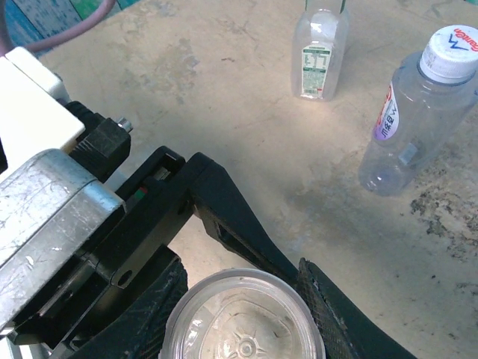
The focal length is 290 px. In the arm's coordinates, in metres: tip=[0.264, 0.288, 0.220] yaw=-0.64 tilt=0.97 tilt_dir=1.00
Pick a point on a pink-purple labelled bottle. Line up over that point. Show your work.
Pink-purple labelled bottle: pixel (418, 112)
Spot straight below the gripper: (243, 277)
Error right in the picture ≈ 0.114 m
Error up in the picture ≈ 0.116 m
Picture right, in the arm's axes = (cos(yaw), sin(yaw)) = (cos(-0.64), sin(-0.64)) = (0.802, -0.597)
Picture up, in the arm's axes = (-sin(yaw), cos(yaw)) = (0.597, 0.802)
Move = error right × picture right + error up × picture up = 0.114 × (0.802, -0.597) + 0.116 × (0.597, 0.802) = (0.161, 0.025) m
New position = tip + move = (0.264, 0.288) + (0.161, 0.025) = (0.425, 0.313) m
Length of the move = √(0.161² + 0.025²) = 0.163 m
Already lined up (within 0.02 m)? 0.163 ≥ 0.02, so no
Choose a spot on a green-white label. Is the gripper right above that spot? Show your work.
Green-white label: pixel (320, 52)
Spot straight below the gripper: (243, 277)
Error right in the picture ≈ 0.073 m
Error up in the picture ≈ 0.257 m
Picture right, in the arm's axes = (cos(yaw), sin(yaw)) = (cos(-0.64), sin(-0.64)) = (0.802, -0.597)
Picture up, in the arm's axes = (-sin(yaw), cos(yaw)) = (0.597, 0.802)
Move = error right × picture right + error up × picture up = 0.073 × (0.802, -0.597) + 0.257 × (0.597, 0.802) = (0.212, 0.163) m
New position = tip + move = (0.264, 0.288) + (0.212, 0.163) = (0.476, 0.451) m
Length of the move = √(0.212² + 0.163²) = 0.267 m
Lined up (within 0.02 m)? 0.267 ≥ 0.02, so no
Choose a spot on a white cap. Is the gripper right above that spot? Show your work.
White cap: pixel (452, 50)
Spot straight below the gripper: (243, 277)
Error right in the picture ≈ 0.121 m
Error up in the picture ≈ 0.130 m
Picture right, in the arm's axes = (cos(yaw), sin(yaw)) = (cos(-0.64), sin(-0.64)) = (0.802, -0.597)
Picture up, in the arm's axes = (-sin(yaw), cos(yaw)) = (0.597, 0.802)
Move = error right × picture right + error up × picture up = 0.121 × (0.802, -0.597) + 0.130 × (0.597, 0.802) = (0.175, 0.032) m
New position = tip + move = (0.264, 0.288) + (0.175, 0.032) = (0.439, 0.320) m
Length of the move = √(0.175² + 0.032²) = 0.178 m
Lined up (within 0.02 m)? 0.178 ≥ 0.02, so no
